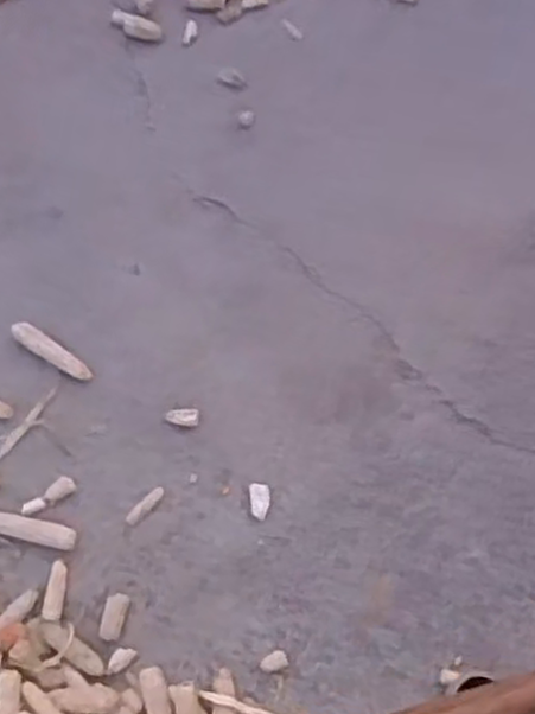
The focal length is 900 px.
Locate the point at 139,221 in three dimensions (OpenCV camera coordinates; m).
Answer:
(-0.180, -0.185, 1.284)

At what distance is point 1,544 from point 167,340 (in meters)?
0.35

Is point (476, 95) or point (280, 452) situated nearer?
point (280, 452)

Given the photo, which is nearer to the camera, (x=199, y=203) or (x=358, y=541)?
(x=358, y=541)

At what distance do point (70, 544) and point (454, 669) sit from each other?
0.51 m

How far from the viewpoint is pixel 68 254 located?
127.0 centimetres

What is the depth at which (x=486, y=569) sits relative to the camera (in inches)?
44.90

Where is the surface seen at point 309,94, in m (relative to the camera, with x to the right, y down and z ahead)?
(0.057, -0.366, 1.328)

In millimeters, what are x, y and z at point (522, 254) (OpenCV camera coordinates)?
(341, -132, 1244)

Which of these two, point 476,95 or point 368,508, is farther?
point 476,95

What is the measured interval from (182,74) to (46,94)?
19.5 cm

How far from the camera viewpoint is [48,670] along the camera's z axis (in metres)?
1.07

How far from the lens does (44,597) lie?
1116 mm

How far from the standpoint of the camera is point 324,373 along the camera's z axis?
1.21 meters

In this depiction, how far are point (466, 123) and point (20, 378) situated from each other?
705 millimetres

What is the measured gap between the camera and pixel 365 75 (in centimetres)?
132.7

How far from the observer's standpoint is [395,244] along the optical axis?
4.136 feet

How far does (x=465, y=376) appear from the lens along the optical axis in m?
1.20

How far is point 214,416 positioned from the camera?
1199 mm

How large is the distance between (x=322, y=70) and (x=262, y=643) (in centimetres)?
79.7

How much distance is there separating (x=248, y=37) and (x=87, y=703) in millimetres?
943
